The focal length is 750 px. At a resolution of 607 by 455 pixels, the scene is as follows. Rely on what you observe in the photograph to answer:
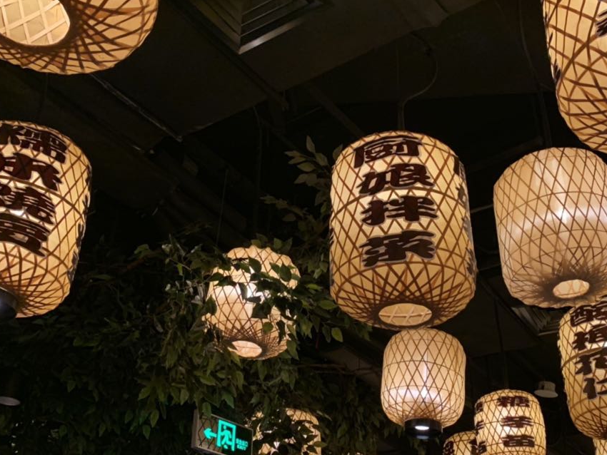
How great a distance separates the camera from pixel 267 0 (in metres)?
2.78

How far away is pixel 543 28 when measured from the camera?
324cm

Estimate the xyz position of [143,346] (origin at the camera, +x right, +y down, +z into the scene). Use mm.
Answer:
(-720, 544, 3494)

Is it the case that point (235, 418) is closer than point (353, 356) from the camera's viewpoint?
Yes

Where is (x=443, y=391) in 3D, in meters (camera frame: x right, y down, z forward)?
(0.63, 0.74, 3.31)

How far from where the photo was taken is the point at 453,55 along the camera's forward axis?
3.64 metres

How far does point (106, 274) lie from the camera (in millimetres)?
3407

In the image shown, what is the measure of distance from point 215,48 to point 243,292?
36.3 inches

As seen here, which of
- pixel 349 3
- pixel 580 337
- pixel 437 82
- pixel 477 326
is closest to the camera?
pixel 349 3

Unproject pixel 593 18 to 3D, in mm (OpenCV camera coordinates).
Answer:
(575, -414, 1469)

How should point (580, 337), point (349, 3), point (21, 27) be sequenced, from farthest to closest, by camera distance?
point (580, 337), point (349, 3), point (21, 27)

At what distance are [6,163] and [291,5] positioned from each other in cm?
117

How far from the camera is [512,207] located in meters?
2.34

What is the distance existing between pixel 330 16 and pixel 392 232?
3.53 feet

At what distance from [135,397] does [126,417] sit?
115 millimetres

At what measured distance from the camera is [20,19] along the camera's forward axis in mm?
1401

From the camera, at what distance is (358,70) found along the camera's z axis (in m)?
3.89

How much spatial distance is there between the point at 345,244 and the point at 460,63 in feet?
6.39

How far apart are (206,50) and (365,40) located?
597 millimetres

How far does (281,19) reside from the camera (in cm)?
279

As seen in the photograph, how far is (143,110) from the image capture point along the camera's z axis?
3241 millimetres

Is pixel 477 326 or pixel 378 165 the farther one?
pixel 477 326

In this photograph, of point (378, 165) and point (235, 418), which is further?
point (235, 418)
